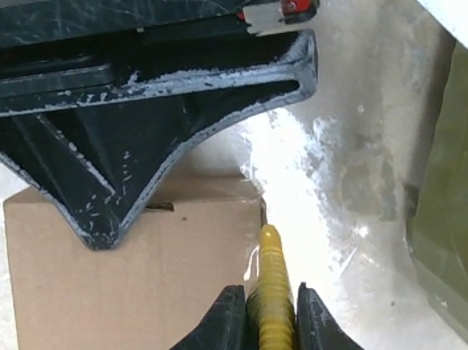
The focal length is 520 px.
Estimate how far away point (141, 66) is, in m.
0.138
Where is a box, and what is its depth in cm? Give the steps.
Location: (100, 312)
Endpoints: (12, 289), (249, 272)
Apparent size = √((249 - 12)² + (289 - 272)²) = 238 px
True size ≈ 9.4 cm
Depth = focal length · true size / apparent size = 520 · 9.4 / 238 = 20.5 cm
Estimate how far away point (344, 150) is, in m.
0.273
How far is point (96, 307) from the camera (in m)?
0.210
